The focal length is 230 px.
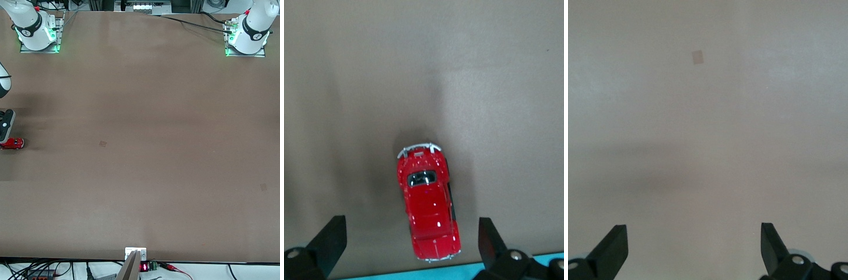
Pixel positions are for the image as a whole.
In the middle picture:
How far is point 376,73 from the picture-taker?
0.203 m

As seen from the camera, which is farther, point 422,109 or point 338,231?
point 422,109

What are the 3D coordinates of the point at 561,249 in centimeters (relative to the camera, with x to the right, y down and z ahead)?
(14.1, 11.3, 22.5)

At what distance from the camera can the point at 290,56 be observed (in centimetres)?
20.2

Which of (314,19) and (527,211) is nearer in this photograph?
(314,19)

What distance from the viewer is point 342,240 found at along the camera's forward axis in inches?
5.71

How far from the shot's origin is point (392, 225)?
227 millimetres

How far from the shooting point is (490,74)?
20.0 centimetres

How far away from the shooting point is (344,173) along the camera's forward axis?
0.717 ft

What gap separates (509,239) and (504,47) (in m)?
0.186

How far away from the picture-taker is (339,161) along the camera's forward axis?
0.712 ft

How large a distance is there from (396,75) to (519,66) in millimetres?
110

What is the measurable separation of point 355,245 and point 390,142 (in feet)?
0.373

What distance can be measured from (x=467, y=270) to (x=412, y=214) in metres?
0.089

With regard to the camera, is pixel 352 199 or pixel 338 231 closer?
pixel 338 231

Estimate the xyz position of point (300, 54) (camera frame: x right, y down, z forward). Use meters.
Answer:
(-0.109, -0.076, 0.202)

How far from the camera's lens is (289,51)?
202 mm
